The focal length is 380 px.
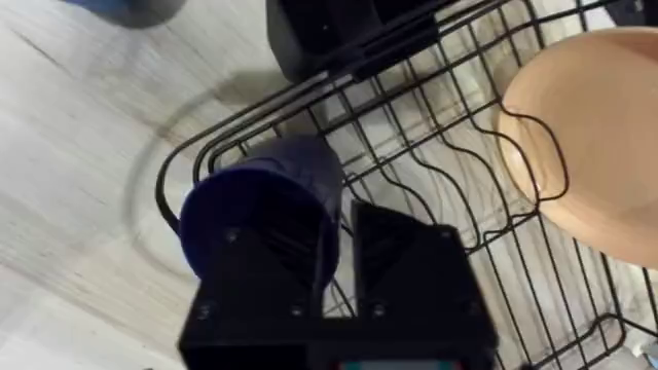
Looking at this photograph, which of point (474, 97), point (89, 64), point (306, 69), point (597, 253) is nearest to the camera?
point (306, 69)

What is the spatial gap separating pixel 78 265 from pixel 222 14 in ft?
0.677

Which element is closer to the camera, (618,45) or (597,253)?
(618,45)

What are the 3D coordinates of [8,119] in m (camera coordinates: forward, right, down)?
(0.242, -0.210, -0.039)

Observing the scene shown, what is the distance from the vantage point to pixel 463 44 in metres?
0.299

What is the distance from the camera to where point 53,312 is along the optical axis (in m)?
0.273

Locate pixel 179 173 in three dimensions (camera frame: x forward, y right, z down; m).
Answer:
(0.273, -0.112, -0.005)

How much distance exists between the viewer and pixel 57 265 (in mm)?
267

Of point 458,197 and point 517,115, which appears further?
point 458,197

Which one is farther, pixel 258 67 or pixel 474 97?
pixel 474 97

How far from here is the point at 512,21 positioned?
0.304 metres

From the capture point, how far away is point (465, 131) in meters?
0.316

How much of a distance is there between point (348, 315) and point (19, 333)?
24.7cm

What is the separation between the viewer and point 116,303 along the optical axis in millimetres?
282

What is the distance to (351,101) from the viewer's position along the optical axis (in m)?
0.289

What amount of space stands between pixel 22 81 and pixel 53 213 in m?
0.089

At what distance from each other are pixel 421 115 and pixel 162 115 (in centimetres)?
19.5

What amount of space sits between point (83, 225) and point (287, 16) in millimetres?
223

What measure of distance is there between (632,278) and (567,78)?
27.4 centimetres

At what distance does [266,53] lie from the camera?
0.886 feet

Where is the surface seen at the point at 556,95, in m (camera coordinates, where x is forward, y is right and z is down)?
(0.271, 0.161, -0.061)

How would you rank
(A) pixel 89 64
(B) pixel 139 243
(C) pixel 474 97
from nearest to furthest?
(A) pixel 89 64, (B) pixel 139 243, (C) pixel 474 97

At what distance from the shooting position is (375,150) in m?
0.304
